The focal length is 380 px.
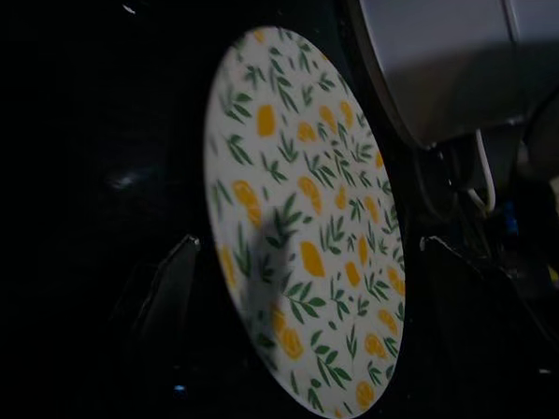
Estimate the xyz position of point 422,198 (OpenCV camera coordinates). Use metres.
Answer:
(0.125, -0.009, 0.331)

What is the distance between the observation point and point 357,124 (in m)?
0.26

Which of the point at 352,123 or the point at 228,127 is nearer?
the point at 228,127

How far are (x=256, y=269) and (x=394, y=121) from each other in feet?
0.80

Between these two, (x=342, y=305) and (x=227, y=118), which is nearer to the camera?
(x=227, y=118)

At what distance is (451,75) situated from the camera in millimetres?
298

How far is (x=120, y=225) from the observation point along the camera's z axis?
10.3 cm

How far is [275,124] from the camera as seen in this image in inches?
7.14

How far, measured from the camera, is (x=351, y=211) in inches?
9.40

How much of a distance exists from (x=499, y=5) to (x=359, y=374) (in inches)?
10.50

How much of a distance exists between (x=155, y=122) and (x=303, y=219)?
0.09 m

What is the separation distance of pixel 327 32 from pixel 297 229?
0.16 m

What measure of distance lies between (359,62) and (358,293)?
0.633 feet

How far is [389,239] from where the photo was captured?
264 millimetres

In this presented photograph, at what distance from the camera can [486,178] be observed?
40.5cm

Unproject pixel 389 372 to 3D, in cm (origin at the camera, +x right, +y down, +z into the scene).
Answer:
(6.4, 9.4, 21.9)

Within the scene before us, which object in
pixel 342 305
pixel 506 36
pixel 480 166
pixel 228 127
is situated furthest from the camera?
pixel 480 166

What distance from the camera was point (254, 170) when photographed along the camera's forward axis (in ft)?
0.52

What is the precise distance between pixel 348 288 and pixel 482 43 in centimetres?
21.2

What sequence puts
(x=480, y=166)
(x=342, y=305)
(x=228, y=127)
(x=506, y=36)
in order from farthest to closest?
1. (x=480, y=166)
2. (x=506, y=36)
3. (x=342, y=305)
4. (x=228, y=127)

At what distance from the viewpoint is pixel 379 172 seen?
0.909 feet

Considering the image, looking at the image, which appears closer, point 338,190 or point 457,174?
point 338,190

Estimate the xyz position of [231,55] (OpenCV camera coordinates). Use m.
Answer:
(-0.020, -0.062, 0.152)
